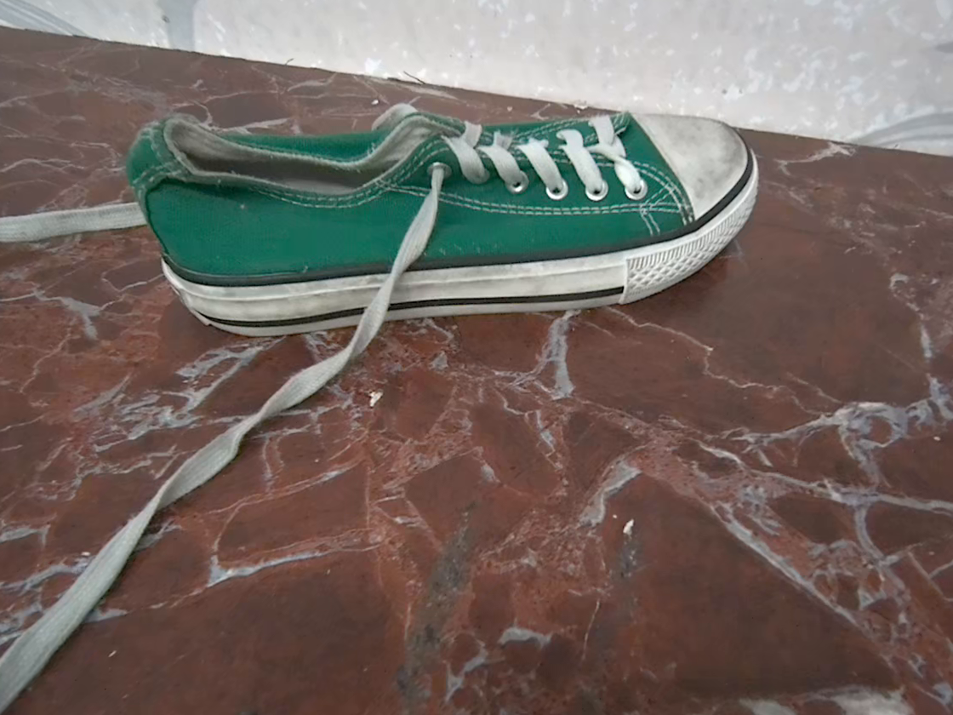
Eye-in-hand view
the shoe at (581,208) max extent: 25 centimeters
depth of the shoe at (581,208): 25 centimeters
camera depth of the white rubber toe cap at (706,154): 26 centimeters
